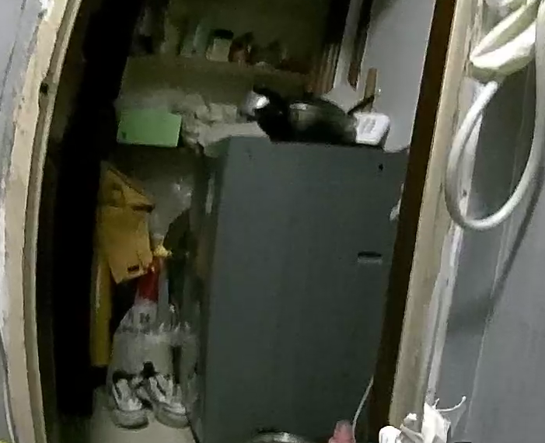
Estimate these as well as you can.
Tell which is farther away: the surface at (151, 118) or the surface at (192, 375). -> surface at (151, 118)
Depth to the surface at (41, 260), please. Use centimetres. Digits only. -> 75.3
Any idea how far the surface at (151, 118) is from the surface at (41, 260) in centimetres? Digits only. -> 114.0
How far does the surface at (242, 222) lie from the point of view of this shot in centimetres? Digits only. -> 108.8
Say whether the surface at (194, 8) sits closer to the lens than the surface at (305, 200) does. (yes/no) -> No
